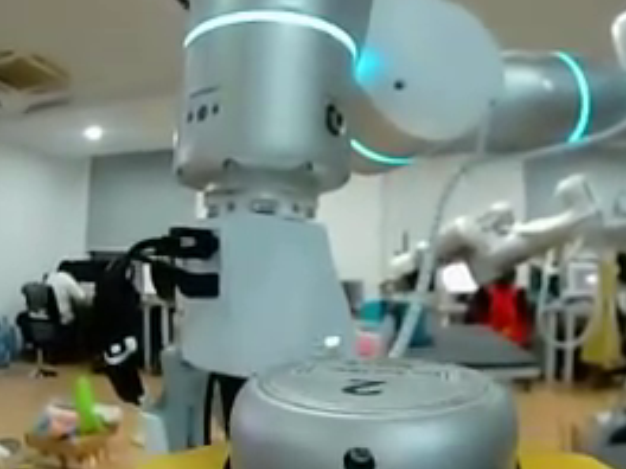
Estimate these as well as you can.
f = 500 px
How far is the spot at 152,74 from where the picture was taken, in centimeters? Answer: 379.2 centimeters
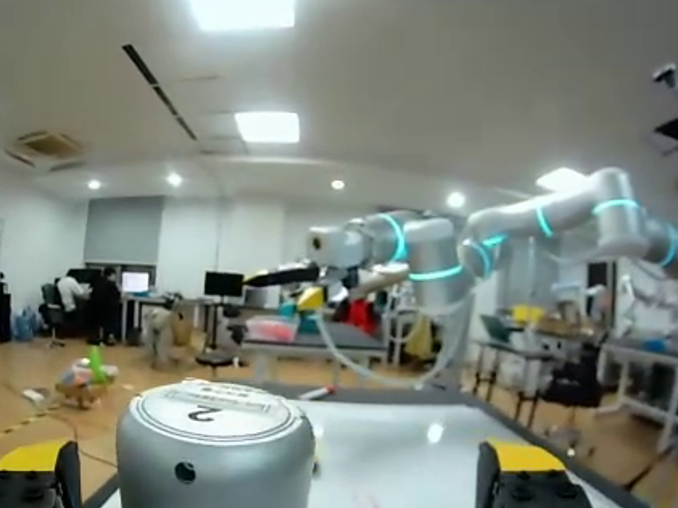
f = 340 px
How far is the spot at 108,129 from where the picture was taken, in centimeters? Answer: 284.7 centimeters
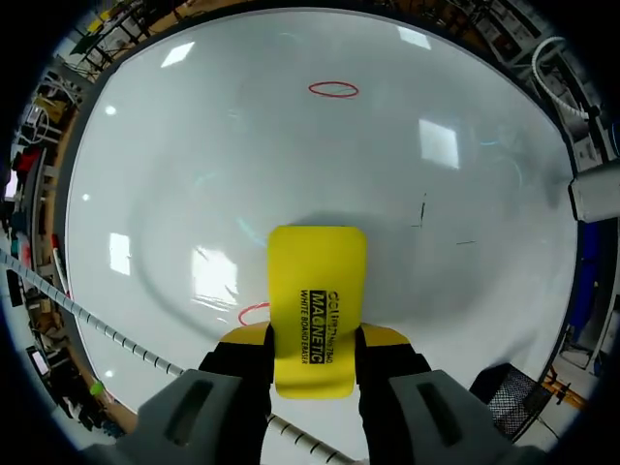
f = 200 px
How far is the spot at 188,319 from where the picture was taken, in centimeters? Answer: 12.6 centimeters
